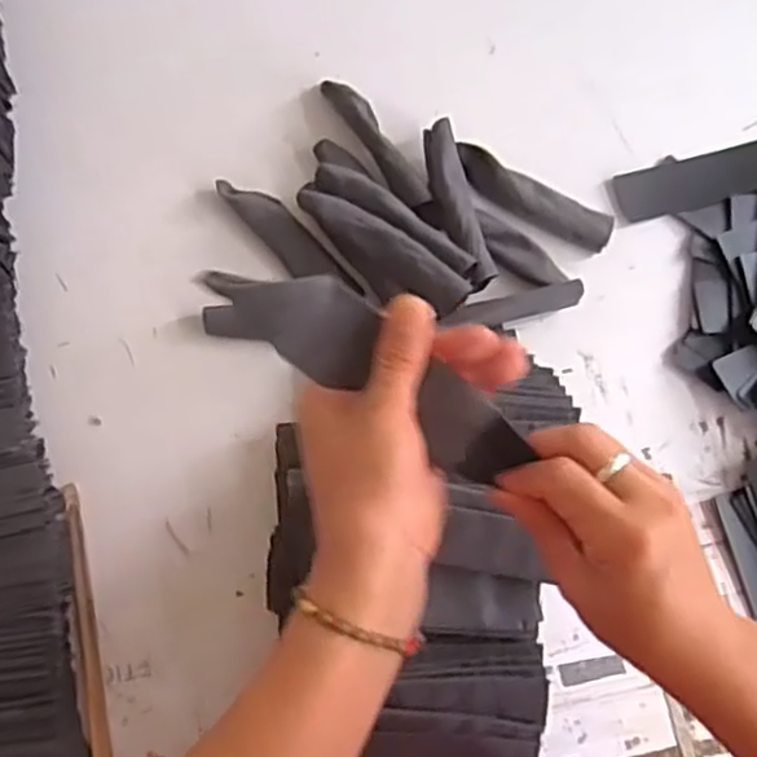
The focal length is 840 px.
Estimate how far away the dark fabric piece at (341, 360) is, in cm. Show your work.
Opposite edges: (205, 273), (528, 464)
Physical size ≈ 17.9 cm
Apparent size = √((528 - 205)² + (464 - 273)²) = 375 px
Distance = focal length · physical size / apparent size = 840 · 17.9 / 375 = 40.1 cm
